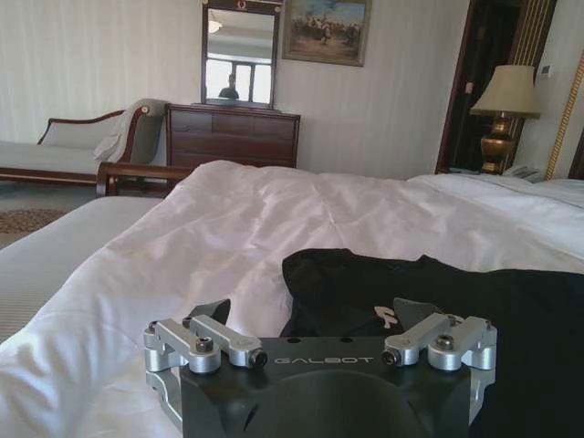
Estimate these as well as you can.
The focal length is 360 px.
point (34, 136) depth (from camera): 345.5 cm
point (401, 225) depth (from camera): 98.0 cm
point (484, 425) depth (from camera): 35.4 cm
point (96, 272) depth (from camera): 50.3 cm
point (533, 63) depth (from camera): 251.3 cm
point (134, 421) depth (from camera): 33.6 cm
